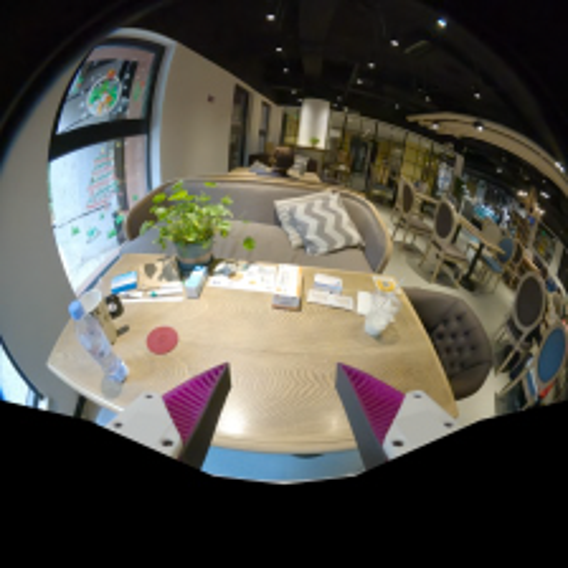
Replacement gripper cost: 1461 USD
Nearer to camera: the light wooden table seen at (267,343), or the potted green plant seen at (188,229)? Answer in a sentence.
Between the light wooden table seen at (267,343) and the potted green plant seen at (188,229), the one that comes first in depth is the light wooden table.
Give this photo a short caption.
Gripper over a cluttered café table
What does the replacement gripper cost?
1461 USD
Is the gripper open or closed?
The gripper is open.
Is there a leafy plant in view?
Yes, there is a green leafy plant in a pot.
